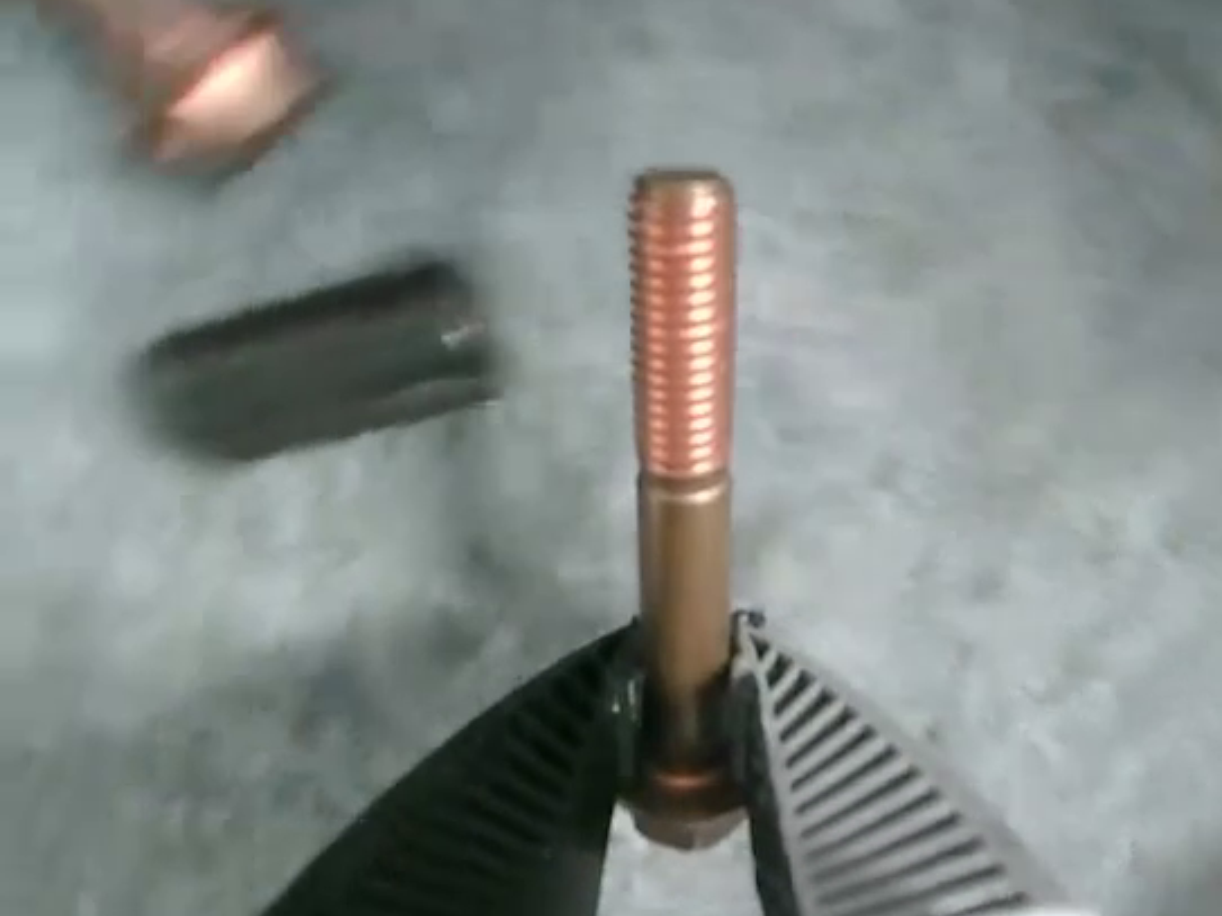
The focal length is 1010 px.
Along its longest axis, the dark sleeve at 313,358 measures 2 inches.
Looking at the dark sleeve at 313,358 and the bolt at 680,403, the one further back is the dark sleeve.
